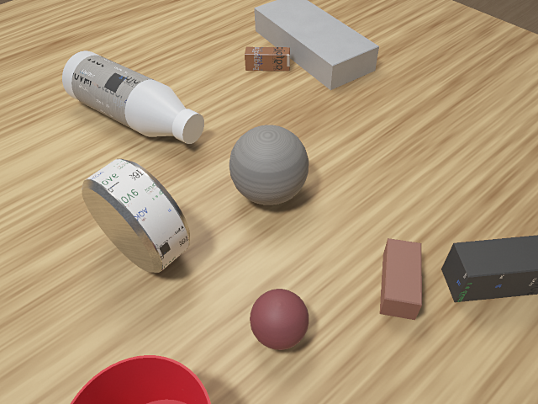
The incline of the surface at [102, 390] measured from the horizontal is 85°.
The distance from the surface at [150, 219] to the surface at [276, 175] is 10.3 cm.
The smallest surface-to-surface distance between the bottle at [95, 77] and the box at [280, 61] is 10.6 cm.
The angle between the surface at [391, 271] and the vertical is 88°.
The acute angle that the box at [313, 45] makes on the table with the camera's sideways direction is 57°.
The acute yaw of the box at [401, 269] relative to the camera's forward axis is 14°.
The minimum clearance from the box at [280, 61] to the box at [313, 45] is 0.6 cm.
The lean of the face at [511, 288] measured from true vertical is 0°.
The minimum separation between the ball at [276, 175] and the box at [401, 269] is 8.0 cm.
